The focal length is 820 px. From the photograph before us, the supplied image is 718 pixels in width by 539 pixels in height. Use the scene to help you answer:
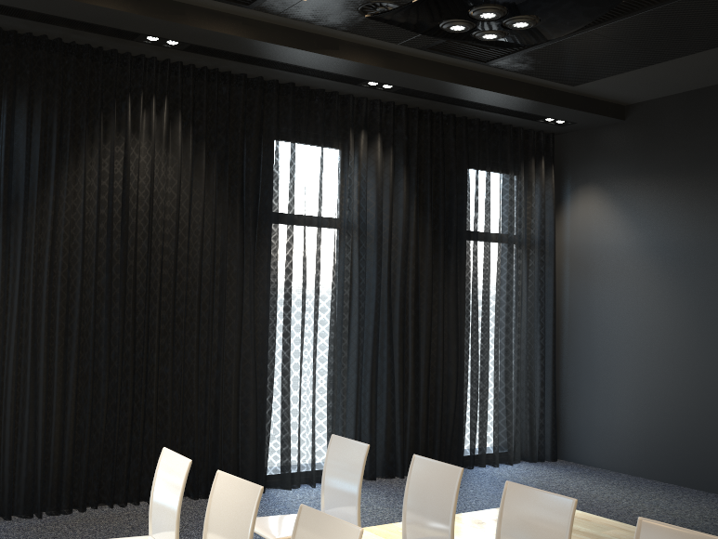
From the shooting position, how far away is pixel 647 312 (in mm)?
8067

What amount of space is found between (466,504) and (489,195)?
3095 millimetres

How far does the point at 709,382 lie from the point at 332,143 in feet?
13.1

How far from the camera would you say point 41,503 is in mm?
5731

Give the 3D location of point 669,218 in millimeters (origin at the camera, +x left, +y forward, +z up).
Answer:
(-2945, 7917, 482)

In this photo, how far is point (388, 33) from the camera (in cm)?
633

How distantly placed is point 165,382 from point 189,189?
5.01ft

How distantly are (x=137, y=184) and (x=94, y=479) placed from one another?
2.23 meters

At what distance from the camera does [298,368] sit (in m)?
7.00

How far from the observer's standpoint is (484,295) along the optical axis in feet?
27.1

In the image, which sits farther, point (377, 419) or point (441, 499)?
point (377, 419)

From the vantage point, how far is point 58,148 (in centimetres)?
590

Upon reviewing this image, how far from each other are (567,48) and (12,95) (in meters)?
4.25

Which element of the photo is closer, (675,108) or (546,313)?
(675,108)

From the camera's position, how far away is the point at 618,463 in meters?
8.28

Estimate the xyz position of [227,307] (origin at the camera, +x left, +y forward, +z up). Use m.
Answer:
(1.09, 6.75, -0.31)

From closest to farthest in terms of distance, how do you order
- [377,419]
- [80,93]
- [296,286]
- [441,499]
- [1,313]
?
[441,499] → [1,313] → [80,93] → [296,286] → [377,419]

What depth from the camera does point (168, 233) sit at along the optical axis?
6477 mm

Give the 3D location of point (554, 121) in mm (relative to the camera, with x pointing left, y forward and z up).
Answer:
(-2016, 8531, 1527)

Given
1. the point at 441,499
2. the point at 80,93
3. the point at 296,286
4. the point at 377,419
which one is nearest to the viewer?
the point at 441,499

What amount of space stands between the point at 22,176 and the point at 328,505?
3.24 meters

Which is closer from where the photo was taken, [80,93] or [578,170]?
[80,93]

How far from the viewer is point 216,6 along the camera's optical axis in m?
5.81
